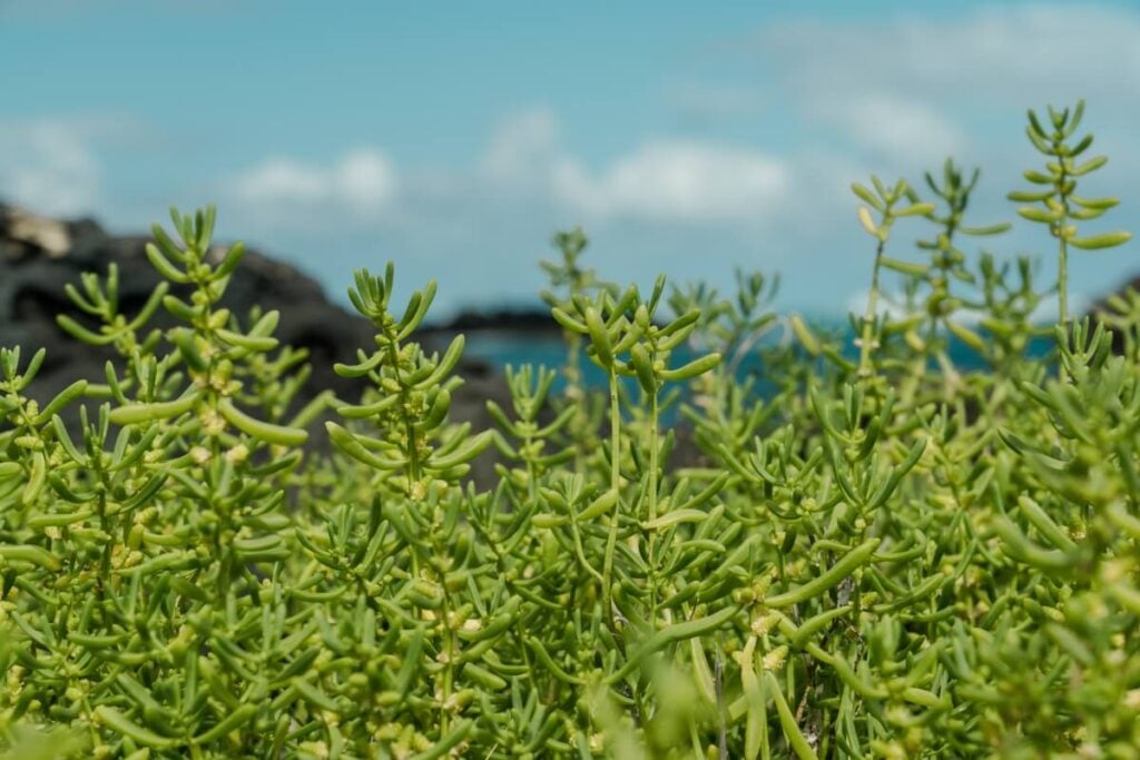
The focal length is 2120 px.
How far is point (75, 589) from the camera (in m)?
0.853
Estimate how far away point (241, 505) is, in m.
0.735
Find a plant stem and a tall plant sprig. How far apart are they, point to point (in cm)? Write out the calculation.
Plant stem: at (613, 487), depth ≈ 78.2 cm
Tall plant sprig: at (608, 359), depth ≈ 79.1 cm
Gap in the image plane ≈ 4.8 cm
Depth gap = 79.1 − 78.2 = 0.9 cm
Straight-line distance = √(gap in the image plane² + depth gap²) = √(4.8² + 0.9²) = 4.9 cm
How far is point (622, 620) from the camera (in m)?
0.814
